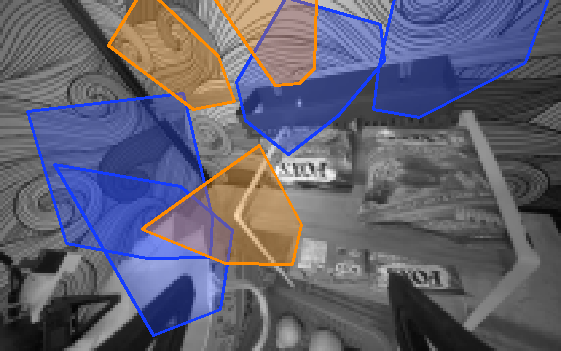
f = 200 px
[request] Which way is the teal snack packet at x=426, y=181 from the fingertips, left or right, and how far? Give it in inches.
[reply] right by 5.7
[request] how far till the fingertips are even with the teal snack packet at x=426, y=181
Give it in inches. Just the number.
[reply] 4.6
